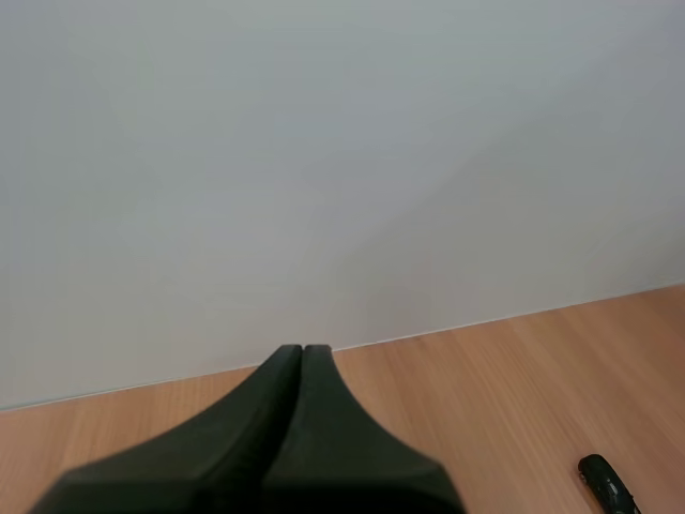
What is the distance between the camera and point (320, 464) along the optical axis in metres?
0.056

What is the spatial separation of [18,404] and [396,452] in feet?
1.882

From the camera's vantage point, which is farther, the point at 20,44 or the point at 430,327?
the point at 430,327

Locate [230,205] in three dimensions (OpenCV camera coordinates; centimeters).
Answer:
(-10.3, -4.4, 35.9)

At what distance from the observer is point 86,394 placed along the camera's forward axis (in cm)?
48.0

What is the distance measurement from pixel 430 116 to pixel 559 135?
0.139 meters

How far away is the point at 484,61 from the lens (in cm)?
33.0

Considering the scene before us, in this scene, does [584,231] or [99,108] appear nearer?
[99,108]

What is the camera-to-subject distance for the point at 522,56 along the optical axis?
1.100 feet

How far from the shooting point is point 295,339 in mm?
502

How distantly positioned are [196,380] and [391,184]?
328 millimetres

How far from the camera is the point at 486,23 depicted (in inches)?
12.21

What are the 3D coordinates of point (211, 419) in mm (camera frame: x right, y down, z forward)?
(-25, 29, 74)

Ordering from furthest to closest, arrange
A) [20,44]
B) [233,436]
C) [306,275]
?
1. [306,275]
2. [20,44]
3. [233,436]

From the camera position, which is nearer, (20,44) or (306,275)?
(20,44)

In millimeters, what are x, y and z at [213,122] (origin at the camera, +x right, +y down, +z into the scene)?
(-102, -99, 309)

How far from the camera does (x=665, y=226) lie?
1.734 feet

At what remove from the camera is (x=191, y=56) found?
0.907 feet

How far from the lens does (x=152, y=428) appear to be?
450 millimetres

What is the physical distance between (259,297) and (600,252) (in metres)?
0.430

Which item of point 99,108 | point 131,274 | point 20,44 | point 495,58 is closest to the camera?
point 20,44

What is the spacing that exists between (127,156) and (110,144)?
0.046ft

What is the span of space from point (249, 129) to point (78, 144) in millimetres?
121
